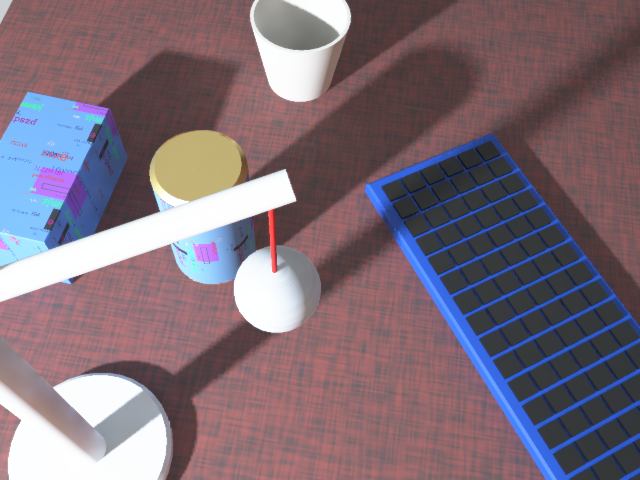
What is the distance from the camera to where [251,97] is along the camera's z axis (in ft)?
2.153

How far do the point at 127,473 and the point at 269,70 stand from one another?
35.6 cm

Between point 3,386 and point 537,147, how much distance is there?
1.611ft

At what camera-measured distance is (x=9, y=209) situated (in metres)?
0.510

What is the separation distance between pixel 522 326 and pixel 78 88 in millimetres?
449

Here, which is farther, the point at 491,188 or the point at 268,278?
the point at 491,188

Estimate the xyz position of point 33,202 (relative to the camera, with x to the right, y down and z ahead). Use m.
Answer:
(-0.210, -0.027, 0.514)

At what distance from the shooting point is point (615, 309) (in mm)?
545

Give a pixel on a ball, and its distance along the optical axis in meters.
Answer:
(277, 290), 0.324 meters

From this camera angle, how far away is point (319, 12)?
64.1cm

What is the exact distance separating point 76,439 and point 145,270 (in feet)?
0.556

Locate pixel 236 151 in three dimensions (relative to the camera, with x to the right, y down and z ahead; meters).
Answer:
(-0.057, -0.060, 0.477)

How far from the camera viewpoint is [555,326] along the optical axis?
21.25 inches

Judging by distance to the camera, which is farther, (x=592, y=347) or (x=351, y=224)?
(x=351, y=224)

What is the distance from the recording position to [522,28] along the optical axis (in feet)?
2.334

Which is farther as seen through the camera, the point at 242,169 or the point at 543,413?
the point at 543,413

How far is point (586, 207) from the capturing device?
610 millimetres

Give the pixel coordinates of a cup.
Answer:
(300, 33)

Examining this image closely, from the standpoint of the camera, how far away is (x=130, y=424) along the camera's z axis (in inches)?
19.40
